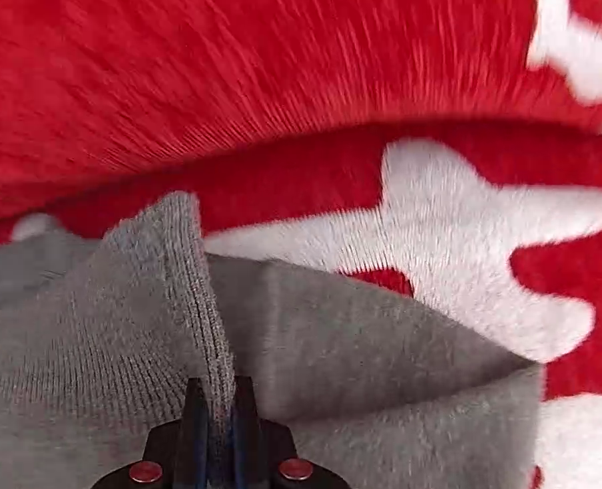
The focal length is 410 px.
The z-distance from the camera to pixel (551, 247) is 14.4 centimeters.
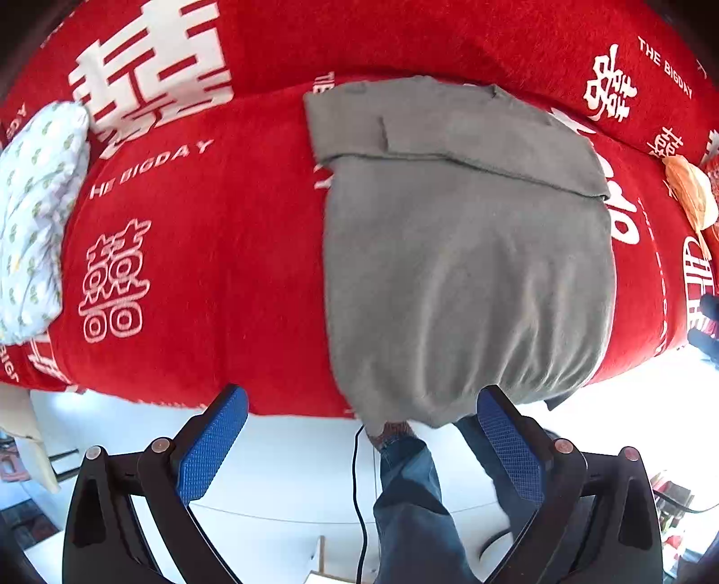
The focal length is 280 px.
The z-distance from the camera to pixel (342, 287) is 29.4 centimeters.
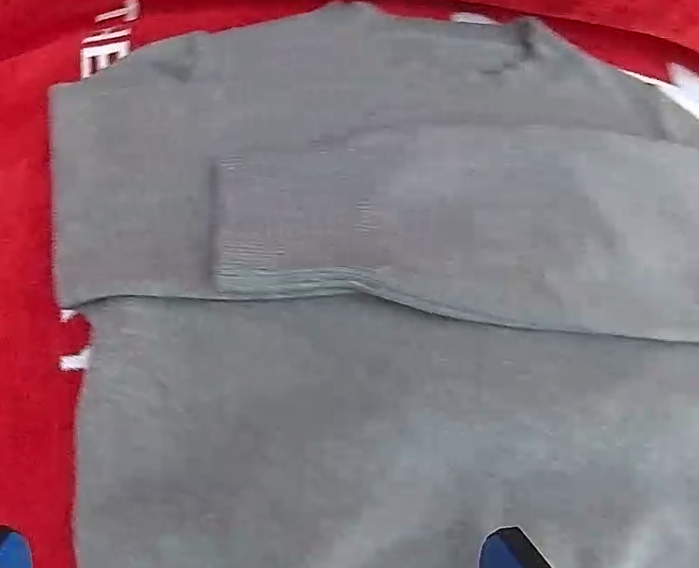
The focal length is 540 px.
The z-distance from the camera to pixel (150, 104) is 29.7 centimeters.
